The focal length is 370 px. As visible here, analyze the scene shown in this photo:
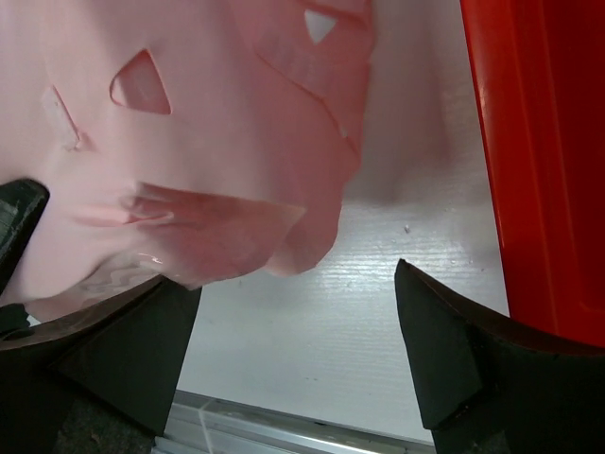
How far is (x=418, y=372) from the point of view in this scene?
11.9 cm

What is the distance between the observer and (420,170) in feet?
0.670

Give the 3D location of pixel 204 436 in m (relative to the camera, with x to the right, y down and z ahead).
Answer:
(-0.105, 0.211, 0.368)

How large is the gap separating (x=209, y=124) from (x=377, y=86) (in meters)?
0.127

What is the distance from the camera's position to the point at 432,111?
0.638 feet

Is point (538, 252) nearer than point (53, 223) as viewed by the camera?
Yes

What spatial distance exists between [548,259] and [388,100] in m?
0.127

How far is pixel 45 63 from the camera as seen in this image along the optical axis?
11.7 cm

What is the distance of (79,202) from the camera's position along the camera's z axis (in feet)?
0.415

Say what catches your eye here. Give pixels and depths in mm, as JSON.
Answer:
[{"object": "red bin", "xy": [539, 143], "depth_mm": 111}]

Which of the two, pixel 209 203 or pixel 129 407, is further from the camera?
pixel 209 203

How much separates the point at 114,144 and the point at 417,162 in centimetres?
15.1

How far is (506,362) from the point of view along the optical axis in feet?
0.214

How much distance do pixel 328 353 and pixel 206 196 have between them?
0.597 ft

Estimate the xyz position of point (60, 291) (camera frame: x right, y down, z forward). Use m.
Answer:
(-0.099, 0.026, 0.146)

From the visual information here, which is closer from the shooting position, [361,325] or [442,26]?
[442,26]

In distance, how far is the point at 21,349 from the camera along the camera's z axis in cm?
6.2

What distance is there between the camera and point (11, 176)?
160mm
